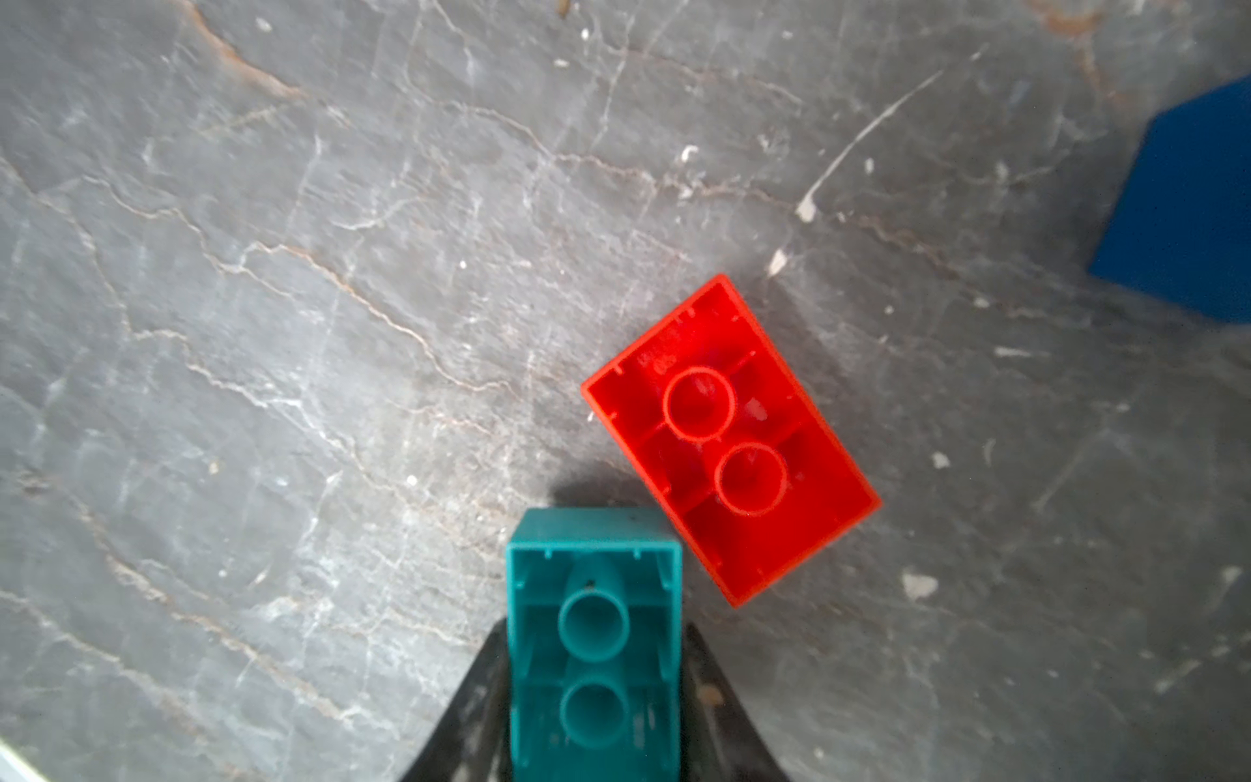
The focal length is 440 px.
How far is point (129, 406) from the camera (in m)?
0.111
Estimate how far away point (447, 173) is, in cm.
10.0
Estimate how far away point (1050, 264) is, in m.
0.093
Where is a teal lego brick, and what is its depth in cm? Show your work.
Position in the image: (571, 693)
Endpoints: (509, 645), (680, 645)
Size in pixels = 680 − 509 = 171 px
Real size ≈ 3.0 cm
Distance from the camera = focal length × real size / size in pixels = 440 × 3.0 / 171 = 7.7 cm
